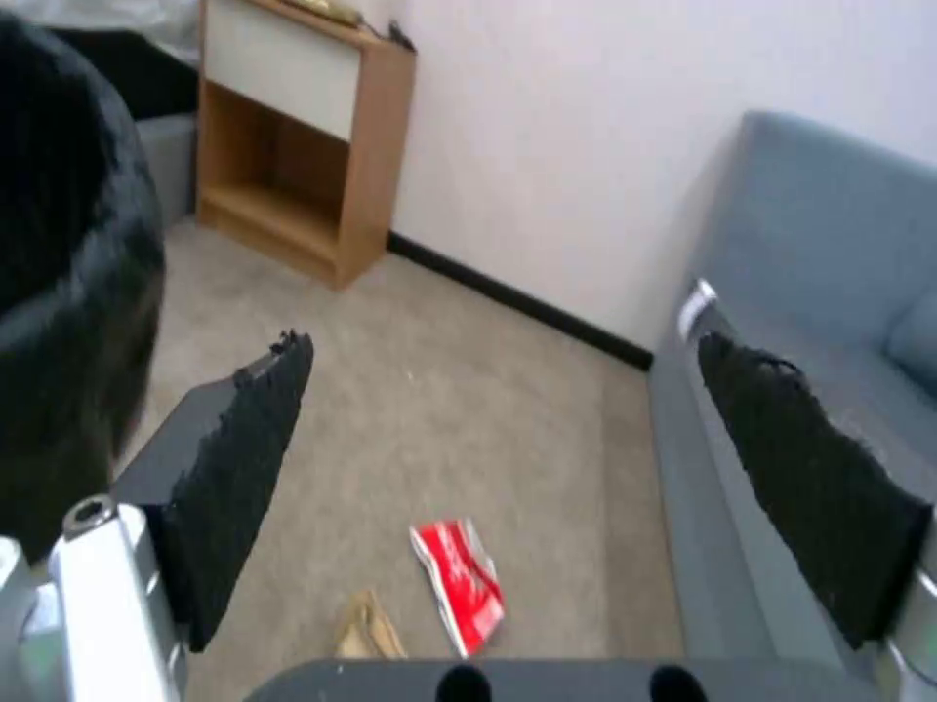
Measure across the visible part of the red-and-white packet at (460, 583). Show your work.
Actual span ≈ 8.8 cm
Endpoints: (434, 594), (495, 570)
Span in the image = √((495 − 434)² + (594 − 570)²) = 66 px
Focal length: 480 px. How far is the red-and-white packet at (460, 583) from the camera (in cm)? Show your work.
Distance from the camera = focal length × actual span ÷ span in the image = 480 × 8.8 ÷ 66 = 64.0 cm
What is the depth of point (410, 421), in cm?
89.4
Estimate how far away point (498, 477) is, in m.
0.86
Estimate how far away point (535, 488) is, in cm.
86.5
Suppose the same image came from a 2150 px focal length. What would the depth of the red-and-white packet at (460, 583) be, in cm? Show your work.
Distance from the camera = focal length × actual span ÷ span in the image = 2150 × 8.8 ÷ 66 = 286.7 cm
